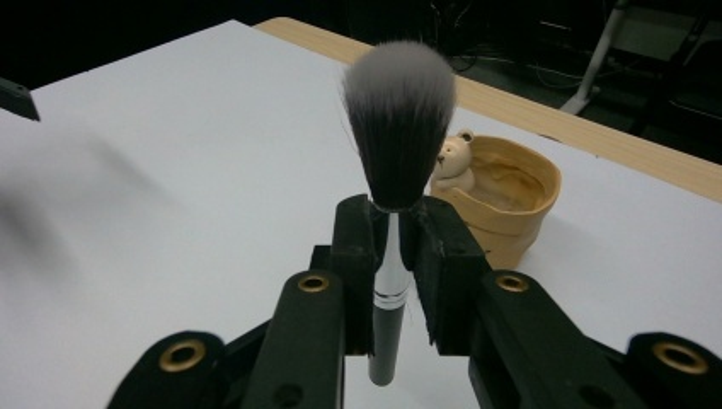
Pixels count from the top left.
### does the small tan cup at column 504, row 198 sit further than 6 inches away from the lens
Yes

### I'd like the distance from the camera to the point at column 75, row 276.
11.2 inches

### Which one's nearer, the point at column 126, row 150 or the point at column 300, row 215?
The point at column 300, row 215

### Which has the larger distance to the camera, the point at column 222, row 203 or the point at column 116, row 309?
The point at column 222, row 203

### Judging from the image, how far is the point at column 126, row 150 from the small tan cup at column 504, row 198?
15.0 inches

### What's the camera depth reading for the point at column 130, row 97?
18.5 inches

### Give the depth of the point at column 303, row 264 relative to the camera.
11.1 inches

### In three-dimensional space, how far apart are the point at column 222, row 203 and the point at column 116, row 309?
4.5 inches

